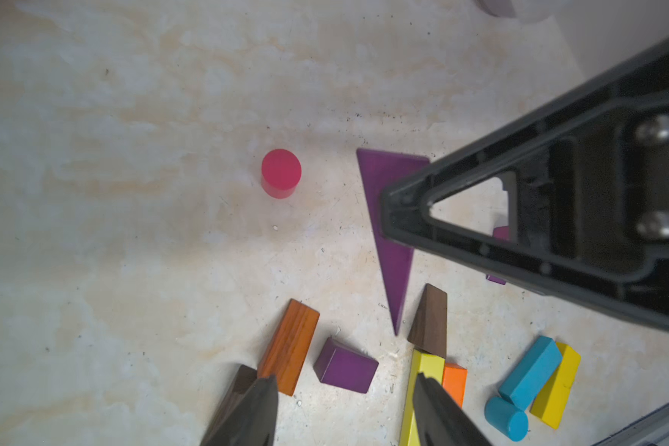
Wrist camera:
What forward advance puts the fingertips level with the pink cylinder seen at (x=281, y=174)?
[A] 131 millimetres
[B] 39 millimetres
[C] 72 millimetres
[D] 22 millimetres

A

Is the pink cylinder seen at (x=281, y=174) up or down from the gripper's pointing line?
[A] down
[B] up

B

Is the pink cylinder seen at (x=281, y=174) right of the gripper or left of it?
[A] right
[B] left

B

